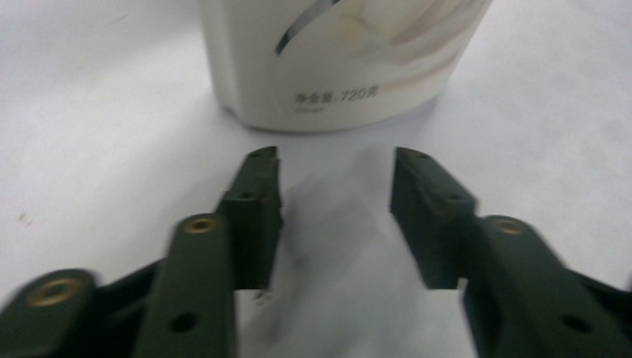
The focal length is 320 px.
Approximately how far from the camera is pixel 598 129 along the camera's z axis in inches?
5.57

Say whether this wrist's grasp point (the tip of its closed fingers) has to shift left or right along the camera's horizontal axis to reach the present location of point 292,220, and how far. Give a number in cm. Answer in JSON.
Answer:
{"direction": "left", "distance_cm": 1.8}

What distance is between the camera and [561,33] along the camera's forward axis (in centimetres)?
16.6

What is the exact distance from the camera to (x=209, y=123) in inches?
5.23

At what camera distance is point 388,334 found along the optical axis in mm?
103

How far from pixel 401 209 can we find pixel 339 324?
0.140 ft

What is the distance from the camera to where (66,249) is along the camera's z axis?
0.109 meters

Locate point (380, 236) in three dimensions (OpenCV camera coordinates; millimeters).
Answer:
(23, 21, 117)

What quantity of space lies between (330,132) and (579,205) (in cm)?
10.2

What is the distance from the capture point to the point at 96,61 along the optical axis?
144 millimetres

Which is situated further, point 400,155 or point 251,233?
point 400,155

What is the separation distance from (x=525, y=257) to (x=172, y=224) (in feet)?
0.346

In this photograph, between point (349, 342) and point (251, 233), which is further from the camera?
point (349, 342)

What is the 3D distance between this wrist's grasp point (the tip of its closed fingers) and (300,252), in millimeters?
28

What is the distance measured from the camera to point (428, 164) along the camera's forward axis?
92 mm

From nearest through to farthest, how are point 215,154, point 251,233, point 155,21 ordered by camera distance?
point 251,233
point 215,154
point 155,21

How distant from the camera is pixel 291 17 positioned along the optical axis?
0.085 m

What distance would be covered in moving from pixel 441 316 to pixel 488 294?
0.156ft

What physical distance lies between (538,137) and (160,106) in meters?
0.162

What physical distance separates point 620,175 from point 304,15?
14.3 centimetres

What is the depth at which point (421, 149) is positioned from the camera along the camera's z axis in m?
0.133

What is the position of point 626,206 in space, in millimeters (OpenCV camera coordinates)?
(122, 11, 126)

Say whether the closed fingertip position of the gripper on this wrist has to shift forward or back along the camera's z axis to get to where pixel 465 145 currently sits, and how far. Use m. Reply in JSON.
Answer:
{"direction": "forward", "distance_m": 0.023}

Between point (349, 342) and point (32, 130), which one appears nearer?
point (349, 342)

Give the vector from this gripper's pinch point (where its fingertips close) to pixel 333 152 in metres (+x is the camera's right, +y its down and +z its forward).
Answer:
(-0.003, -0.013, 0.019)

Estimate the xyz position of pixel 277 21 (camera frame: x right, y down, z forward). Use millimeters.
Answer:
(-10, -42, 86)

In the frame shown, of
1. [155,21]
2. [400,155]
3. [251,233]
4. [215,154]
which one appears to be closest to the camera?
[251,233]
